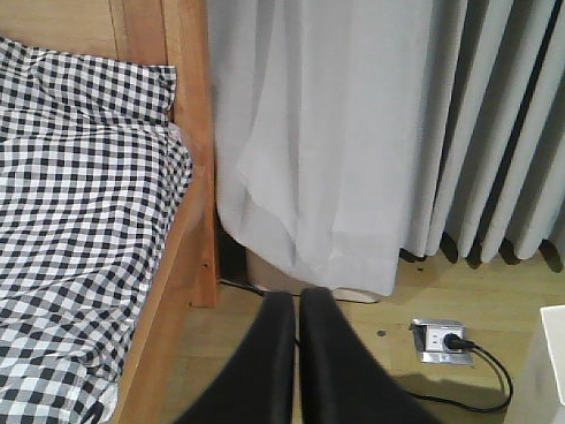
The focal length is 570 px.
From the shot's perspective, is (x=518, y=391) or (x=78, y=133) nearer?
(x=518, y=391)

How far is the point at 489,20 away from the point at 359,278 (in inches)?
24.32

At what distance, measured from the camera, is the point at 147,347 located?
861 millimetres

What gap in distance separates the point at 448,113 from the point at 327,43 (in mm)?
386

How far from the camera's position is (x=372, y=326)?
4.431ft

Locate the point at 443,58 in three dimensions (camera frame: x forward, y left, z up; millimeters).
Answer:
(1155, -332, 316)

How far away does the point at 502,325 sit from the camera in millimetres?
1360

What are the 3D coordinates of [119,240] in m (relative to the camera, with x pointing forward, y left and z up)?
(0.754, 0.213, -0.037)

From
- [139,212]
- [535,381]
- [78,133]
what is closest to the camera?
[535,381]

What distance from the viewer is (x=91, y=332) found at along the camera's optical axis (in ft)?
2.00

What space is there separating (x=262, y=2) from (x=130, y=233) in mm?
533

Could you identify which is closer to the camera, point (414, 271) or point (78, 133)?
point (78, 133)

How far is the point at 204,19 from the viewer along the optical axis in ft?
3.24

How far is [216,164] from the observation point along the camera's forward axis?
1.18 m

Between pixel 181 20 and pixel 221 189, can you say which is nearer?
pixel 181 20

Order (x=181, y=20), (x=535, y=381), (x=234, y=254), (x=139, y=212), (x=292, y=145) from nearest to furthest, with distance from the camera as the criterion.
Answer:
1. (x=535, y=381)
2. (x=139, y=212)
3. (x=181, y=20)
4. (x=292, y=145)
5. (x=234, y=254)

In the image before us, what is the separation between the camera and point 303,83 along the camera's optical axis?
104.9 centimetres

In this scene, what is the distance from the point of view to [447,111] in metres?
1.22

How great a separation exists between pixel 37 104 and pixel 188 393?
637 millimetres

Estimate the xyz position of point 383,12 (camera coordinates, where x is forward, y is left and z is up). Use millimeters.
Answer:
(1012, -183, 361)

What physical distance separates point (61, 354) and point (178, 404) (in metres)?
0.66

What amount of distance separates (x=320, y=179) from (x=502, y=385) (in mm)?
589

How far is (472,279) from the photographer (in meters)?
1.48
